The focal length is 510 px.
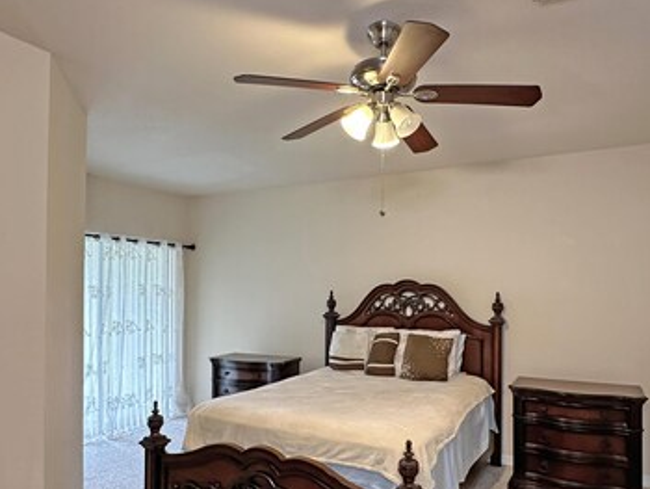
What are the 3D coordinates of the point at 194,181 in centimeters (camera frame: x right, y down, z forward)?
(-125, -58, 499)

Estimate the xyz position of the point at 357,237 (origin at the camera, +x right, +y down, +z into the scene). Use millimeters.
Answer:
(314, -48, 4778)

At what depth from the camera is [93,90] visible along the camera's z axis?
113 inches

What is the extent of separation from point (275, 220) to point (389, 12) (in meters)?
3.38

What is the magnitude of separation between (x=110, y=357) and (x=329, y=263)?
88.3 inches

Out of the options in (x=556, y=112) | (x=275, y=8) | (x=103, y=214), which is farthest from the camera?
(x=103, y=214)

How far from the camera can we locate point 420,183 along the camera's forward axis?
14.8 ft

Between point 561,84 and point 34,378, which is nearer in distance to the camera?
point 34,378

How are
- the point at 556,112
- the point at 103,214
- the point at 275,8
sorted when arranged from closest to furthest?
the point at 275,8 → the point at 556,112 → the point at 103,214

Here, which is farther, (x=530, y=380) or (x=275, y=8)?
(x=530, y=380)

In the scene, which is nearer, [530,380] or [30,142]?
[30,142]

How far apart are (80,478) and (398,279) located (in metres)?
2.86

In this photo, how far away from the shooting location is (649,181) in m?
3.66

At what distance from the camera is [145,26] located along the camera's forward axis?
7.27ft

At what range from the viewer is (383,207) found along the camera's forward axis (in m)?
4.66

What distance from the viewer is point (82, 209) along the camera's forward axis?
121 inches

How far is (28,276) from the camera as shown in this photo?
2304mm

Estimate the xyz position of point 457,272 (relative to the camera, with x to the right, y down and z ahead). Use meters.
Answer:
(1.14, 0.25, 4.28)

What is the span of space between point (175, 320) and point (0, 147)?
3.43 m

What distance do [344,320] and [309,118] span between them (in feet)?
6.81

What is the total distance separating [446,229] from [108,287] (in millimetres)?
3120

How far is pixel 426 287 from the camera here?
14.1 ft

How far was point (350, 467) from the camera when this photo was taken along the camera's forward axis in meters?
2.33
